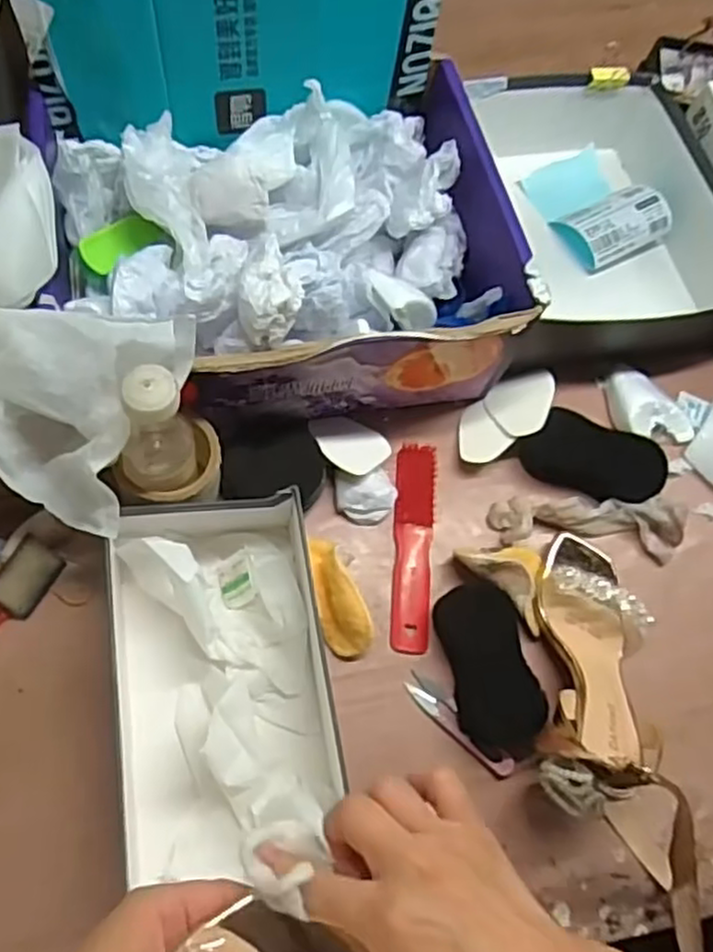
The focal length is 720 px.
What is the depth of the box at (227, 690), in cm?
55.4
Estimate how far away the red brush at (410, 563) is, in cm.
64.4
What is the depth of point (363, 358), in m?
0.589
